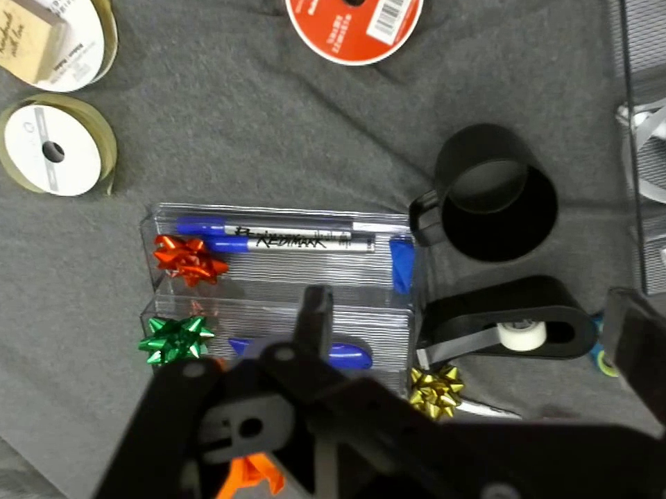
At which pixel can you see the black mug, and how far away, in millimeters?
(491,190), 402 millimeters

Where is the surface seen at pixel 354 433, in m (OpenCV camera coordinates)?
(0.004, 0.031, 0.085)

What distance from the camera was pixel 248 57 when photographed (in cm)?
41.2

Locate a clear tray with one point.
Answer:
(321, 274)

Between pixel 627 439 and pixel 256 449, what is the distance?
77mm

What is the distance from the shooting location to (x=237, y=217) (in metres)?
0.483

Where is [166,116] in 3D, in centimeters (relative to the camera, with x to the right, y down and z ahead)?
(-14.0, -11.3, 44.9)

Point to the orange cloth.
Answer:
[249, 474]

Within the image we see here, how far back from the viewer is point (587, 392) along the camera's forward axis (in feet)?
1.757

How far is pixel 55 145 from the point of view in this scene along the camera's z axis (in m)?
0.467

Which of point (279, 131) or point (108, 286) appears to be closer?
point (279, 131)

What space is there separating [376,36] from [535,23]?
11.9 cm

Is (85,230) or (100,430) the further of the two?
(100,430)

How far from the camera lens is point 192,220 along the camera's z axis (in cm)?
48.9

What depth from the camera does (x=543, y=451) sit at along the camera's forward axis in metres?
0.085

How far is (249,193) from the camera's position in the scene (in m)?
0.474

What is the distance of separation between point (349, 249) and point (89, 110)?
250 millimetres

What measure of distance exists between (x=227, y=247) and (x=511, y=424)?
16.27 inches

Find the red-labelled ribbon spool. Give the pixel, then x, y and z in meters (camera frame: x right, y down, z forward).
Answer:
(341, 34), at (0.007, -0.157, 0.375)

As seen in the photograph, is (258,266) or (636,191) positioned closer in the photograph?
(636,191)

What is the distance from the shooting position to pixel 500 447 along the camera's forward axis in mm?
85
